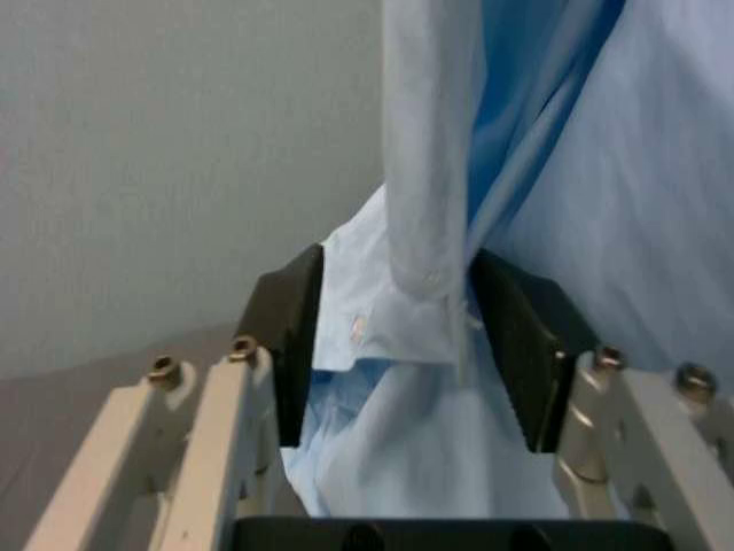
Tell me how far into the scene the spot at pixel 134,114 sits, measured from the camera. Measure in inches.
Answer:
15.9 inches
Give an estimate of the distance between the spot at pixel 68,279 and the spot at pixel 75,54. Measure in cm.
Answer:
18.2 centimeters
